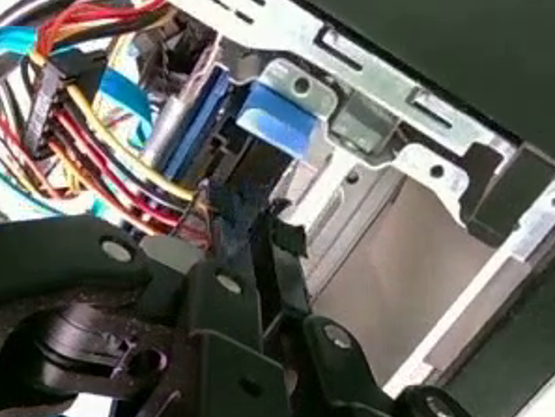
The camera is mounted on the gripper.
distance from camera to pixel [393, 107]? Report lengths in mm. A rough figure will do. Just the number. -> 160
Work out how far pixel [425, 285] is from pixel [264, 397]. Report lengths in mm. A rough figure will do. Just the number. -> 164
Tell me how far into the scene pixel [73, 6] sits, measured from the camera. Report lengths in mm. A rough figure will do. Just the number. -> 232
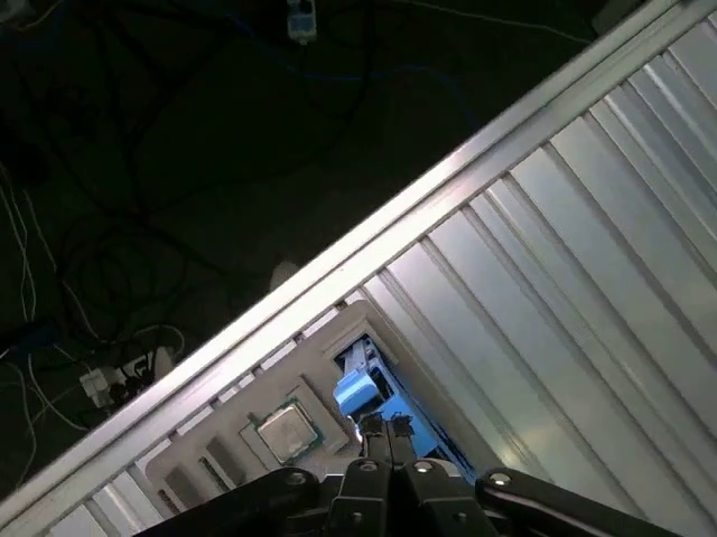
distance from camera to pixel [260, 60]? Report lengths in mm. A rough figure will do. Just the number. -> 1140
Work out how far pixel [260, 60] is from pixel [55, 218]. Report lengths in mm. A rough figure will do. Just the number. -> 669
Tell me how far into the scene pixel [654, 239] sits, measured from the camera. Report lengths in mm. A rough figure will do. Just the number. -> 336
